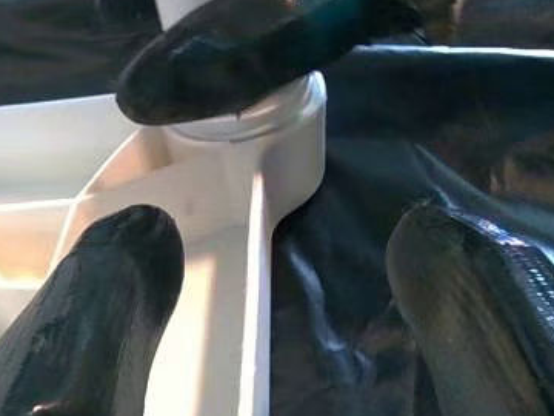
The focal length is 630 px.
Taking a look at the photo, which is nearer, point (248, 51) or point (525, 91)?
point (248, 51)

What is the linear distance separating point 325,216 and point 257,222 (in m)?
0.04

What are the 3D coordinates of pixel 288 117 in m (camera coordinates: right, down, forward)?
(0.003, -0.024, 0.166)

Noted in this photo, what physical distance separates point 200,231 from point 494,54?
13.0 cm

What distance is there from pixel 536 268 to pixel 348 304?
3.47 inches

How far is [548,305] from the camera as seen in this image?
0.07 metres

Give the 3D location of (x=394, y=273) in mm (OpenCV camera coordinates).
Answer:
(19, 11, 107)

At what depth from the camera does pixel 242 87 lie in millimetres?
137

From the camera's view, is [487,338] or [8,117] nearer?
[487,338]

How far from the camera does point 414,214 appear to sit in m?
0.10

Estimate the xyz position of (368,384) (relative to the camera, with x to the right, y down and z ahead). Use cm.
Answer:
(2.0, 3.9, 14.5)

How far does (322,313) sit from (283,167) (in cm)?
4.1

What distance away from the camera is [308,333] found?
0.16 meters

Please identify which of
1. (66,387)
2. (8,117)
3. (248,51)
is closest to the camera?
(66,387)

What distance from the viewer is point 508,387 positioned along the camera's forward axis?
69mm

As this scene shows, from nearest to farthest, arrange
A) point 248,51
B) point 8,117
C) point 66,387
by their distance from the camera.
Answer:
point 66,387, point 248,51, point 8,117

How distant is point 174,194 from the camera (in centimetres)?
16.6

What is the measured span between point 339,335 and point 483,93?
0.355 ft

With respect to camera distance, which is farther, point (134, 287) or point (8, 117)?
point (8, 117)

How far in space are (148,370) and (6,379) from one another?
0.03 meters

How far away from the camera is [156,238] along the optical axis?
9.4 centimetres

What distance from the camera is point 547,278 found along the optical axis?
7.4 centimetres

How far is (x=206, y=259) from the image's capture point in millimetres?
167
